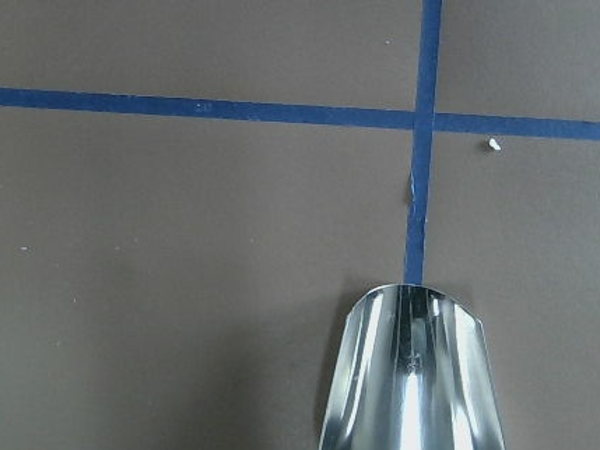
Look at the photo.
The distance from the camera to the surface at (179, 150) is 13.9 in.
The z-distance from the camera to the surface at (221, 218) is 14.0 in.
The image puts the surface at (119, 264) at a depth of 14.2 in.
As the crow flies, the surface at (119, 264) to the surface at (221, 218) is 2.5 in.
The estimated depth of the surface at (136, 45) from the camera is 13.7 in.
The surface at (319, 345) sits 14.2 in from the camera.
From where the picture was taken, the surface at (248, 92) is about 13.8 in away.
